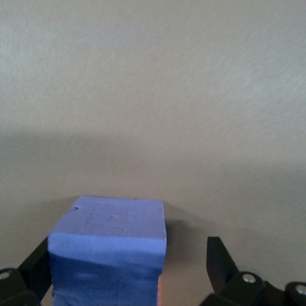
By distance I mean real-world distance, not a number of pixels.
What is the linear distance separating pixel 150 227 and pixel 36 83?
0.121m

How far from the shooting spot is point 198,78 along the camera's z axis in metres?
0.165

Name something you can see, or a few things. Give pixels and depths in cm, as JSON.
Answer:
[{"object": "purple block", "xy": [109, 250], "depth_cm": 12.1}]

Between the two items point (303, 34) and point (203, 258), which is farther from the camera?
point (203, 258)

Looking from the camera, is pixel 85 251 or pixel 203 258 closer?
pixel 85 251

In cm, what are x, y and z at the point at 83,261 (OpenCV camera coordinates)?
(-3.5, 5.5, 12.2)

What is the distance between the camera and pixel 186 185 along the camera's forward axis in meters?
0.175

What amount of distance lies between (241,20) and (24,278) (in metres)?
0.189

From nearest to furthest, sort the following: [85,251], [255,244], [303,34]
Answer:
[85,251] → [303,34] → [255,244]

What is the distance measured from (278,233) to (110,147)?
0.447 feet

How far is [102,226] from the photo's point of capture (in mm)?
132

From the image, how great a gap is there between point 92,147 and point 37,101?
0.049 m

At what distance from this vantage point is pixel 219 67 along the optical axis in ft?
0.536

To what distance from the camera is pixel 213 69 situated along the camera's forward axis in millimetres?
164

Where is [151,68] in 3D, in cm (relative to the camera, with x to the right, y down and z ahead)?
(-0.1, -5.6, 16.4)

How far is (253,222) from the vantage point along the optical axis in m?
0.178

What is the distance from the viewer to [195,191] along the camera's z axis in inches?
6.92

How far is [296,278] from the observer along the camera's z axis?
18.4 centimetres
